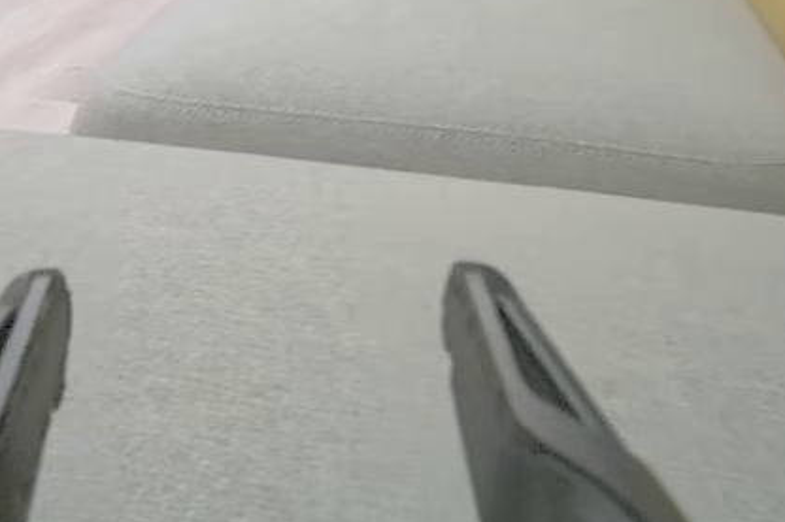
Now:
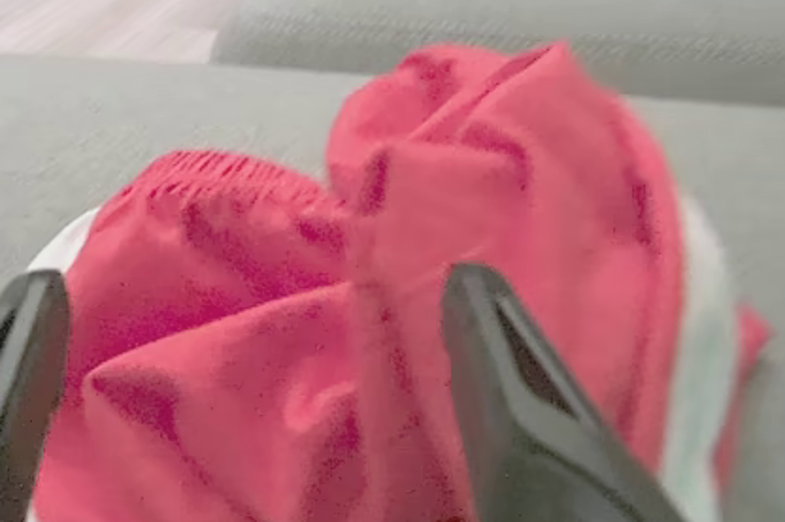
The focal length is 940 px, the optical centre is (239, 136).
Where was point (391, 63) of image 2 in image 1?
[235, 139]
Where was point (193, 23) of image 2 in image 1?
[57, 96]
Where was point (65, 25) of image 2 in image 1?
out of view
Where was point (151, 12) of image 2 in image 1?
[16, 85]
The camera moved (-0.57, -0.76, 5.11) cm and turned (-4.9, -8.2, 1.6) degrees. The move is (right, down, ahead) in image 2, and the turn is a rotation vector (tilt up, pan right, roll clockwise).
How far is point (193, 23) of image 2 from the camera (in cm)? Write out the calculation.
Match in image 1: (57, 96)
Lens distortion: small
Corrected for the turn = (57, 96) rotated by (4.9, 8.2, -1.6) degrees = (191, 19)
Disparity in y = 19 - 23 = -4 px, too small to triangulate
Depth: about 147.7 cm
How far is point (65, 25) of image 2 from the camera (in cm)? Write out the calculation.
Match in image 1: out of view, so can't triangulate
Depth: about 151.8 cm
